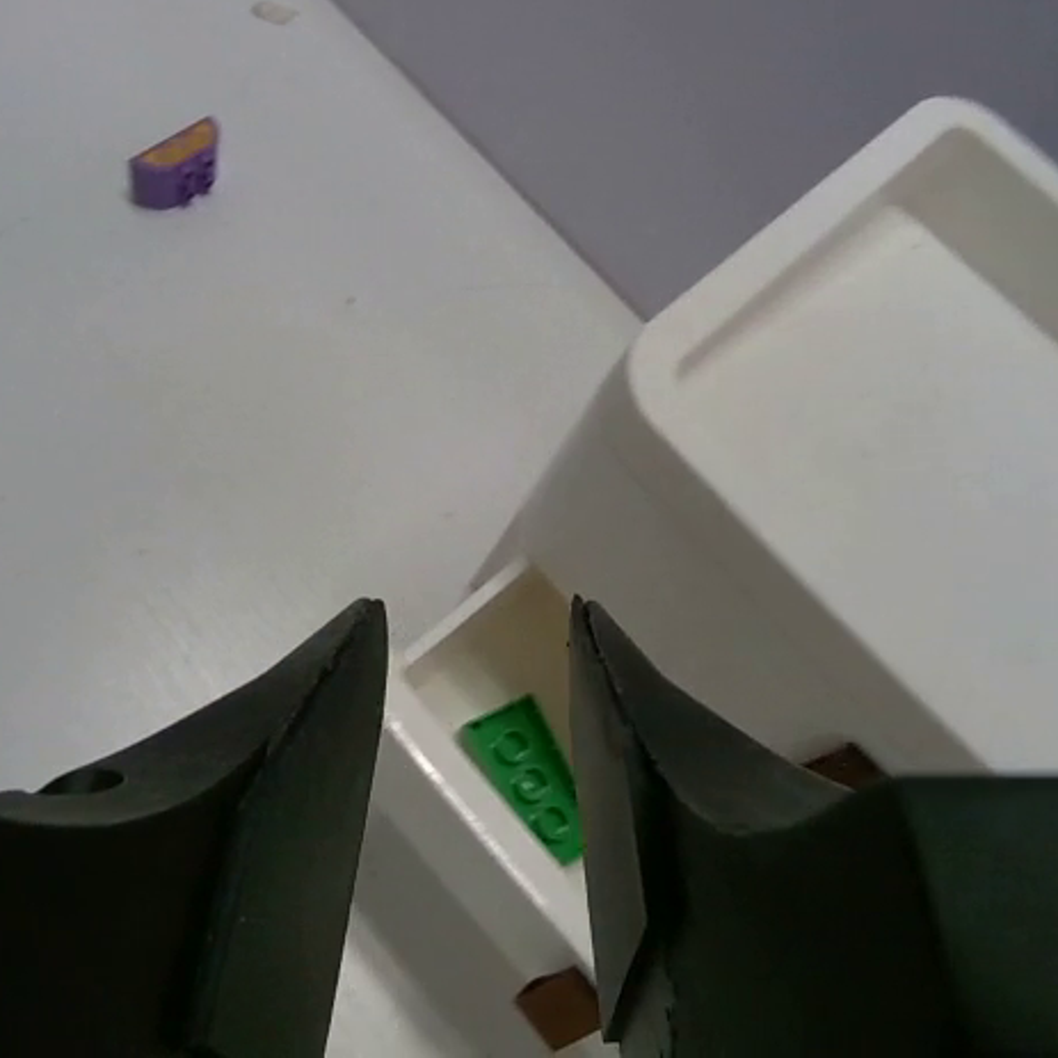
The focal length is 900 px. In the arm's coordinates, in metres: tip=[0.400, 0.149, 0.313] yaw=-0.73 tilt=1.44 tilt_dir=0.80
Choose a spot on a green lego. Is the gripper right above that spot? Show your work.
Green lego: at (510, 743)
Going straight down, the gripper lands at: (284, 894)
Offset right in the picture ≈ 0.071 m
Offset up in the picture ≈ 0.047 m
Picture right, in the arm's axes = (cos(yaw), sin(yaw)) = (cos(-0.73), sin(-0.73)) = (0.745, -0.667)
Picture up, in the arm's axes = (-sin(yaw), cos(yaw)) = (0.667, 0.745)
Move = offset right · picture right + offset up · picture up = 0.071 · (0.745, -0.667) + 0.047 · (0.667, 0.745) = (0.084, -0.012) m
Target = tip + move = (0.400, 0.149) + (0.084, -0.012) = (0.484, 0.137) m
Distance to move = √(0.084² + (-0.012)²) = 0.085 m
Lined up (within 0.02 m)? 0.085 ≥ 0.02, so no
